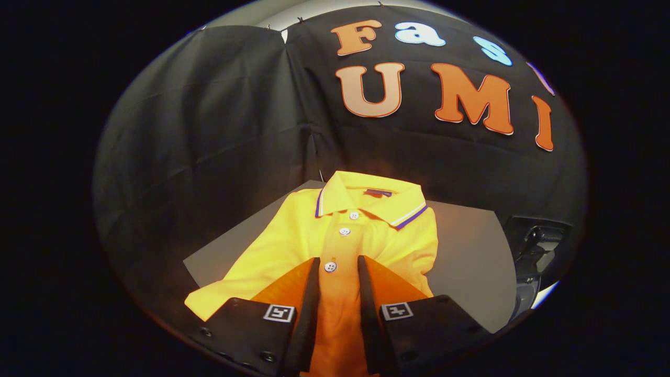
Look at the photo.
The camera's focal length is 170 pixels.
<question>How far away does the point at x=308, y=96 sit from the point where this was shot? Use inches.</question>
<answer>28.3</answer>
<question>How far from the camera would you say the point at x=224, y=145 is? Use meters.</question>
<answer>0.499</answer>
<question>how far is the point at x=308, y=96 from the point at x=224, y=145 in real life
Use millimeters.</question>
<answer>503</answer>
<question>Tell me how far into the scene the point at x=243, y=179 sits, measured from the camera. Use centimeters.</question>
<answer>60.4</answer>
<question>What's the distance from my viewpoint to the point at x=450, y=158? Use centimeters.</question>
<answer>58.8</answer>
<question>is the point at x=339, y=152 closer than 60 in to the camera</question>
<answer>yes</answer>
